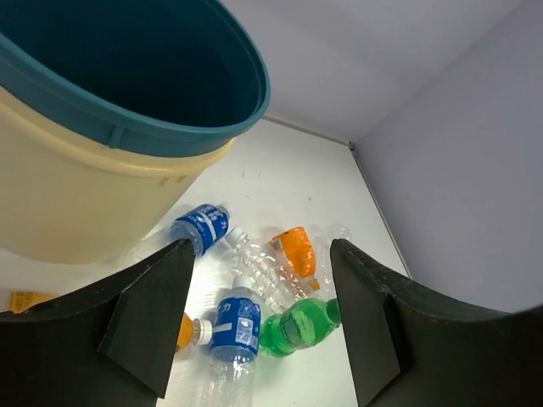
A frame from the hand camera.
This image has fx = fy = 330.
Q1. Of the green bottle at (299, 324) and the bin at (102, 199), which would the gripper's fingertips have to travel farther to reach?
A1. The green bottle.

Q2. What depth direction, closer to the camera or farther from it, takes the bin at (102, 199) to the blue-label bottle at (236, 326)?
A2. Farther.

Q3. The blue-label bottle at (236, 326) stays put; if you carried the bin at (102, 199) there, would you move it right or left across the image?
A3. Right.

